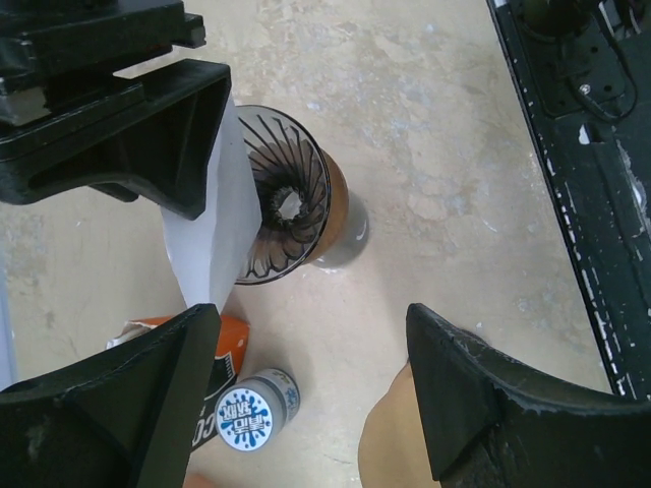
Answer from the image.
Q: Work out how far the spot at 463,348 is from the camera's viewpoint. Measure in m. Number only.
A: 0.098
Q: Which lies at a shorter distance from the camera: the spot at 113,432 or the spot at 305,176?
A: spot at 113,432
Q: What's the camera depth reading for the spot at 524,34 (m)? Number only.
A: 0.391
